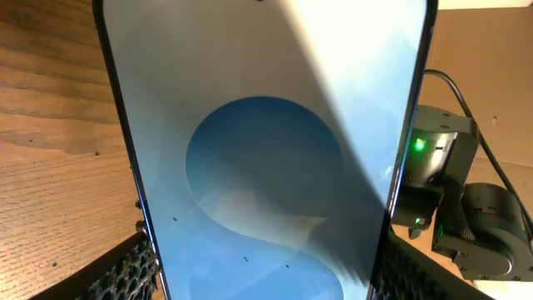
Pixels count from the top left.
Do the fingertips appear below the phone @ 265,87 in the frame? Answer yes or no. Yes.
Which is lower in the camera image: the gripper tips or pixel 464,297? Pixel 464,297.
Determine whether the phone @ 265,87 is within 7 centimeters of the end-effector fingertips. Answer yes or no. Yes.
